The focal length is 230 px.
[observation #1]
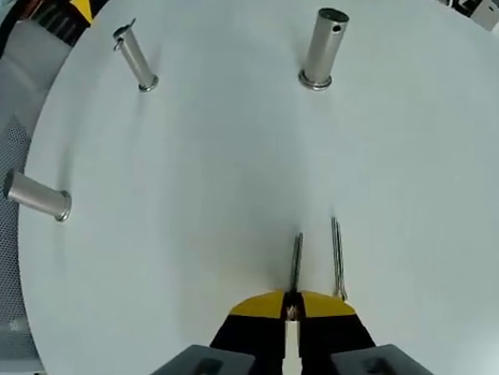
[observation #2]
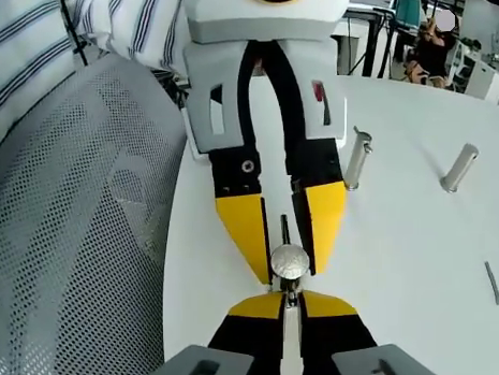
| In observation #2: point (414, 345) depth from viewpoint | 106 millimeters |
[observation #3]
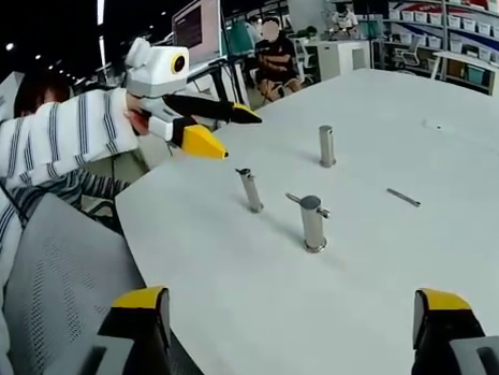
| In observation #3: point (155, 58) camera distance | 224 millimeters |
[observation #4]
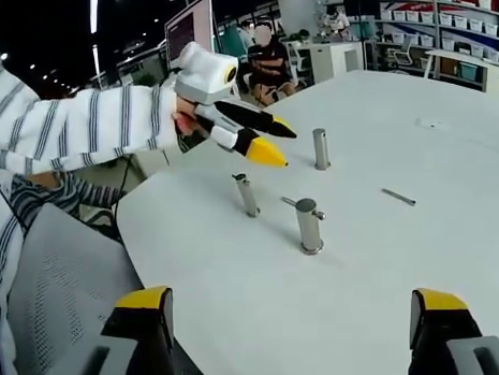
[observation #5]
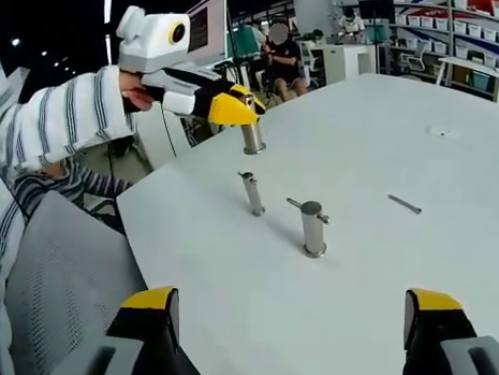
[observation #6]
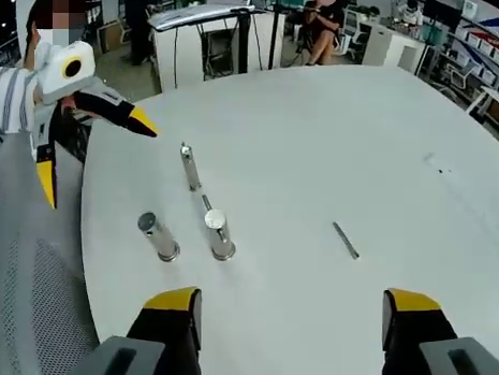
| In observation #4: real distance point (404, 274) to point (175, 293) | 255 millimeters |
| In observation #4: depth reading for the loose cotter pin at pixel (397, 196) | 259 millimeters |
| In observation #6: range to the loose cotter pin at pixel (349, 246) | 236 millimeters |
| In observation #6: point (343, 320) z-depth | 184 millimeters |
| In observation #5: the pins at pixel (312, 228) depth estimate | 209 millimeters |
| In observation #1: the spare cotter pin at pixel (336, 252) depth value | 125 millimeters |
